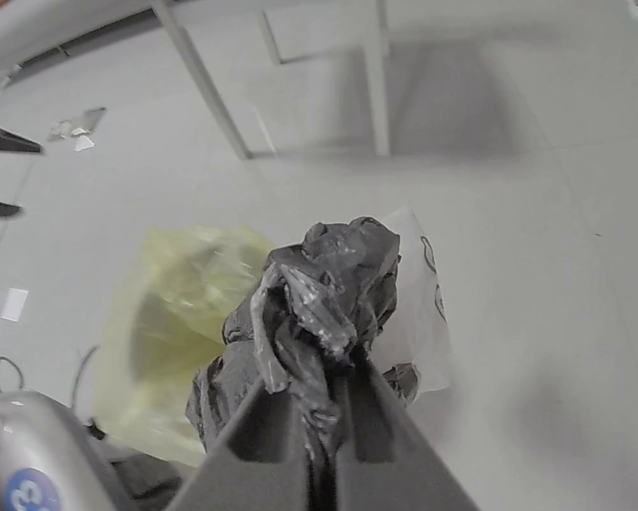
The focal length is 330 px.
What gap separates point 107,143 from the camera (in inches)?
35.66

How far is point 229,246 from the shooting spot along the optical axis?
0.36m

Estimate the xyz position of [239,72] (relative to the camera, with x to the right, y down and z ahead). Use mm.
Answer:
(-251, -554, 902)

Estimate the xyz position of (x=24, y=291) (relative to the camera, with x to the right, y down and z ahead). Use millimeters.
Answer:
(-784, 146, 730)

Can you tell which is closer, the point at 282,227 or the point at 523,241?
the point at 523,241

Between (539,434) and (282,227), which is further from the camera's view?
(282,227)

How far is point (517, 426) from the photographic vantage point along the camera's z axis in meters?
0.43

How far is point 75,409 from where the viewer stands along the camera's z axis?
1.909ft

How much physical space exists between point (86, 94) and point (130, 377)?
4.401ft

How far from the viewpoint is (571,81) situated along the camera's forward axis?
62.7 cm

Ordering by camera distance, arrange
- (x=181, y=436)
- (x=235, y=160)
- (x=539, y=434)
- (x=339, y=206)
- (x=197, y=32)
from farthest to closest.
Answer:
(x=197, y=32)
(x=235, y=160)
(x=339, y=206)
(x=539, y=434)
(x=181, y=436)

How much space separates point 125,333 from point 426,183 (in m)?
0.56

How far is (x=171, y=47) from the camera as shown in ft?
3.60

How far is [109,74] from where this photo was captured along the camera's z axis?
3.697 feet

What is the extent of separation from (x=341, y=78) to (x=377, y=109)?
0.32 metres

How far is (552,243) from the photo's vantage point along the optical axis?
1.694 ft

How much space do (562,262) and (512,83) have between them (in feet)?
1.53

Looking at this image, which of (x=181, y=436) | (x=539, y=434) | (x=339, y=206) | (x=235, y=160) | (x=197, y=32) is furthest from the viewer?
(x=197, y=32)

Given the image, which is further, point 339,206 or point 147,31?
point 147,31

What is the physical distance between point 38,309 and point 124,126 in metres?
0.61

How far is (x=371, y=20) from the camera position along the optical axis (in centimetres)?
39.0

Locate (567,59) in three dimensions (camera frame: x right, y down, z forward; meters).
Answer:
(0.682, -0.477, 0.653)

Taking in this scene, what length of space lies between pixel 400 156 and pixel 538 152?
0.962 ft
